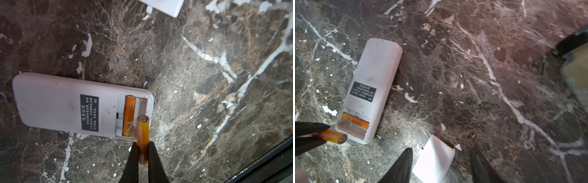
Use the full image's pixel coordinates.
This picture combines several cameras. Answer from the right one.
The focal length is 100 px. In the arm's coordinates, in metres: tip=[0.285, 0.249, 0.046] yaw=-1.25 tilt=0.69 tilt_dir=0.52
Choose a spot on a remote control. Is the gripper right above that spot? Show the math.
Remote control: pixel (377, 66)
Going straight down, the gripper lands at: (443, 145)
Gap right in the picture: about -0.085 m
Gap up in the picture: about 0.095 m
Picture right, in the arm's axes = (cos(yaw), sin(yaw)) = (cos(-1.25), sin(-1.25)) = (0.315, -0.949)
Picture up, in the arm's axes = (-sin(yaw), cos(yaw)) = (0.949, 0.315)
Move = gap right * picture right + gap up * picture up = -0.085 * (0.315, -0.949) + 0.095 * (0.949, 0.315) = (0.063, 0.111) m
Target = tip + move = (0.285, 0.249) + (0.063, 0.111) = (0.348, 0.360) m
Distance to move = sqrt(0.063^2 + 0.111^2) = 0.128 m
Lined up (within 0.02 m)? 0.128 >= 0.02, so no
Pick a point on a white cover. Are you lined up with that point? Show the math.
White cover: pixel (434, 163)
Going straight down, the gripper lands at: (443, 145)
Gap right in the picture: about -0.010 m
Gap up in the picture: about -0.019 m
Picture right, in the arm's axes = (cos(yaw), sin(yaw)) = (cos(-1.25), sin(-1.25)) = (0.315, -0.949)
Picture up, in the arm's axes = (-sin(yaw), cos(yaw)) = (0.949, 0.315)
Move = gap right * picture right + gap up * picture up = -0.010 * (0.315, -0.949) + (-0.019) * (0.949, 0.315) = (-0.021, 0.004) m
Target = tip + move = (0.285, 0.249) + (-0.021, 0.004) = (0.264, 0.253) m
Distance to move = sqrt((-0.021)^2 + 0.004^2) = 0.021 m
Lined up (within 0.02 m)? 0.021 >= 0.02, so no
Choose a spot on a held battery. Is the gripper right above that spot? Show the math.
Held battery: pixel (332, 136)
Going straight down, the gripper lands at: (443, 145)
Gap right in the picture: about -0.116 m
Gap up in the picture: about 0.013 m
Picture right, in the arm's axes = (cos(yaw), sin(yaw)) = (cos(-1.25), sin(-1.25)) = (0.315, -0.949)
Picture up, in the arm's axes = (-sin(yaw), cos(yaw)) = (0.949, 0.315)
Move = gap right * picture right + gap up * picture up = -0.116 * (0.315, -0.949) + 0.013 * (0.949, 0.315) = (-0.024, 0.114) m
Target = tip + move = (0.285, 0.249) + (-0.024, 0.114) = (0.261, 0.363) m
Distance to move = sqrt((-0.024)^2 + 0.114^2) = 0.116 m
Lined up (within 0.02 m)? 0.116 >= 0.02, so no
